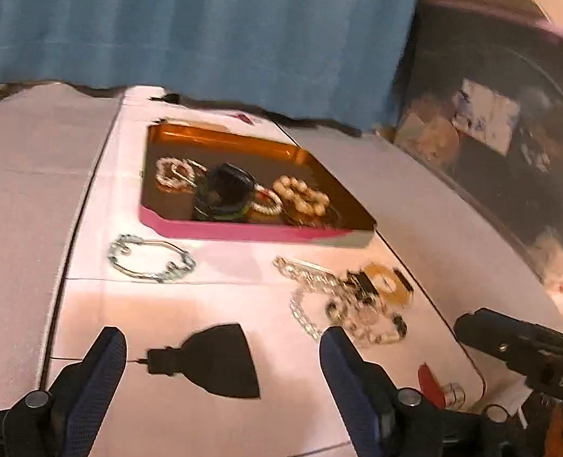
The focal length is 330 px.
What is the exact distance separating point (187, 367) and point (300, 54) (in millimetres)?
606

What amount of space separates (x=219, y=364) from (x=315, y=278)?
4.84 inches

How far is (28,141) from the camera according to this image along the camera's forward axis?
33.8 centimetres

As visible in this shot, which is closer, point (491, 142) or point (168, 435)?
point (168, 435)

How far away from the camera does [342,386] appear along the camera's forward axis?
90 millimetres

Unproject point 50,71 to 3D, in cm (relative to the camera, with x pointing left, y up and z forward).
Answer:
(46.1, 34.1, 50.9)

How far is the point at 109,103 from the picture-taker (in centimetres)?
53.6

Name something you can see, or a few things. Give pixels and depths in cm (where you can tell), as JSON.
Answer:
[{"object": "gold watch", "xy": [384, 285], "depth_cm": 30.2}, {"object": "big bead bracelet", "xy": [301, 196]}, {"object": "pale bracelet", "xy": [174, 172]}, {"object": "silver bracelet", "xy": [150, 258]}, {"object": "orange tray", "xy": [339, 196], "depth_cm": 42.6}, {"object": "dark bangle", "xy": [226, 196]}]

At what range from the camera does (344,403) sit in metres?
0.087

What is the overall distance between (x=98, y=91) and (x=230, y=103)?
28.3cm

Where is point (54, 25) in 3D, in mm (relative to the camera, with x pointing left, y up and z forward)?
(429, 425, 455)

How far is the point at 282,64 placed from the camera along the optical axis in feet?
1.999

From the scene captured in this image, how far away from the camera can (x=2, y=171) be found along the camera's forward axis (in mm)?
265

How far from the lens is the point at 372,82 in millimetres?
706

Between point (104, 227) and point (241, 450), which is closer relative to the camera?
point (241, 450)

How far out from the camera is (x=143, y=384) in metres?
0.151

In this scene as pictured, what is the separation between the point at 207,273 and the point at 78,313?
99mm
